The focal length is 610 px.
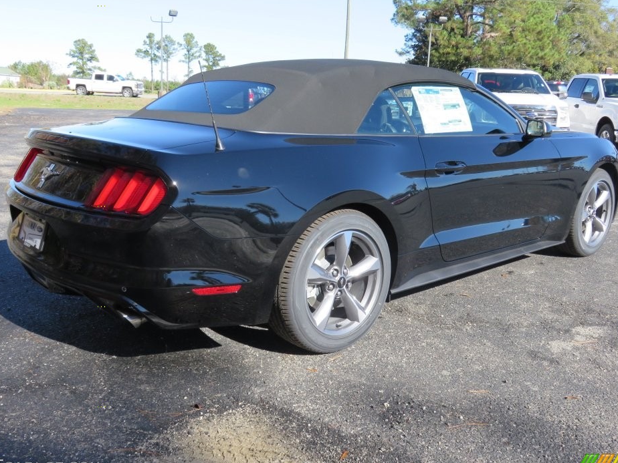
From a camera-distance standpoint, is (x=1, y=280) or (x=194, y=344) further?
(x=1, y=280)

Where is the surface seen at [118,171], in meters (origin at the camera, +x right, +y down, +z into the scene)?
(-0.84, -0.26, 2.68)

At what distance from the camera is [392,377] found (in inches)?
117

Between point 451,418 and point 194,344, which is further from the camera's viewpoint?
point 194,344

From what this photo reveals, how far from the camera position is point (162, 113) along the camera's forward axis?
3.66m

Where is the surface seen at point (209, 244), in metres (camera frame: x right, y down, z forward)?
(-0.43, 0.06, 2.66)

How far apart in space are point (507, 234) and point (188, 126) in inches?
91.0

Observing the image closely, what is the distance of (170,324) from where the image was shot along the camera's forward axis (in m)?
2.74

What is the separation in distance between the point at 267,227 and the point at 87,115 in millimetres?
22448

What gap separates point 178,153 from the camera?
8.64ft

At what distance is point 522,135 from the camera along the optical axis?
434 cm

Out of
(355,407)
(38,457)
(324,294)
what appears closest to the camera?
(38,457)

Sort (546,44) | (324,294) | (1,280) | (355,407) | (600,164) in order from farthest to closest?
1. (546,44)
2. (600,164)
3. (1,280)
4. (324,294)
5. (355,407)

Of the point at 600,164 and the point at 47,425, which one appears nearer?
the point at 47,425

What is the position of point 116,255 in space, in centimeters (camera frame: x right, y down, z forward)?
(-83, 10, 264)

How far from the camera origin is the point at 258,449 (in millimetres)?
2349

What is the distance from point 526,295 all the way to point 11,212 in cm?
329

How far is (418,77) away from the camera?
3.83 m

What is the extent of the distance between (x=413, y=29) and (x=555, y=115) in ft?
125

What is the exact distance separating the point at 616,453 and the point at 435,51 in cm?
4636

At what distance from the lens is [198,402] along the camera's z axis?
8.83 feet

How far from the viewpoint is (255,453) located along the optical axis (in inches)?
91.5

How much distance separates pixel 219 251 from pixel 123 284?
0.44 m
